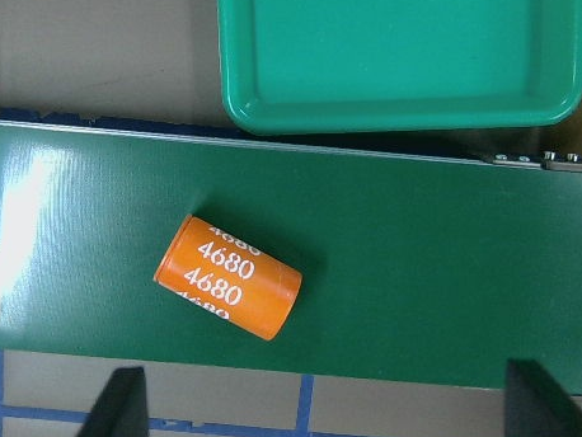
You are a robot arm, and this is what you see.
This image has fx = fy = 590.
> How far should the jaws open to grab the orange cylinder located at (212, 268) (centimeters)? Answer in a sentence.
From the image, the width of the orange cylinder located at (212, 268) is estimated at 4.7 cm.
